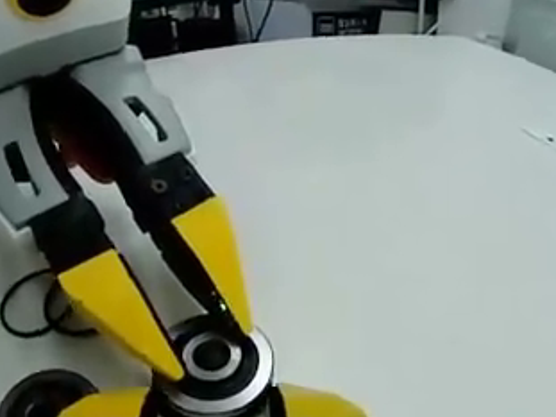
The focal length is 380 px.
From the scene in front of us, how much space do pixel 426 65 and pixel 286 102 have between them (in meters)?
0.326

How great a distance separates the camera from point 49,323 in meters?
0.142

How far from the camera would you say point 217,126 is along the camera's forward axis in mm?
321

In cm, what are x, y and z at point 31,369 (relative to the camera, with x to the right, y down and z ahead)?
(-9.8, 6.8, 12.2)

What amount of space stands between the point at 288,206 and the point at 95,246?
13.3cm

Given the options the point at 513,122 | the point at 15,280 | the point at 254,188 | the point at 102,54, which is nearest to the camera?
the point at 102,54

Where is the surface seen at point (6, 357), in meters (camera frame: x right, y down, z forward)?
(-0.114, 0.066, 0.124)

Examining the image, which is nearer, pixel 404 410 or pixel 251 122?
pixel 404 410

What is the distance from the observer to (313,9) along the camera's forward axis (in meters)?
1.886

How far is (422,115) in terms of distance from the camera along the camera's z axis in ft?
1.183

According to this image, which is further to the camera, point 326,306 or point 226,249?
point 326,306

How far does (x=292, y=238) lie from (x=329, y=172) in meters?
0.076

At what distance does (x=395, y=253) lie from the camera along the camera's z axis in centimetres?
19.3

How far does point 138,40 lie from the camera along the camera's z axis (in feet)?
10.252

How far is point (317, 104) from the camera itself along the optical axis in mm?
369

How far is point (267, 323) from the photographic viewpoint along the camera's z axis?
155 millimetres

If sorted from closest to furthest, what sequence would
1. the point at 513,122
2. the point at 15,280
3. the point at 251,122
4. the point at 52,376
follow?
1. the point at 52,376
2. the point at 15,280
3. the point at 251,122
4. the point at 513,122

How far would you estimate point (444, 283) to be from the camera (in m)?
0.176

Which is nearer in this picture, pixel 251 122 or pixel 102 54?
pixel 102 54

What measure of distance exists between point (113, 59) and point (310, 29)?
2.043 metres

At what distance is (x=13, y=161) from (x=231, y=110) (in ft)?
0.849

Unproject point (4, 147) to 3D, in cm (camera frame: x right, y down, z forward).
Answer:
(-9.6, -2.2, 10.8)

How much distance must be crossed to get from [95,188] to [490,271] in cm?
25.0
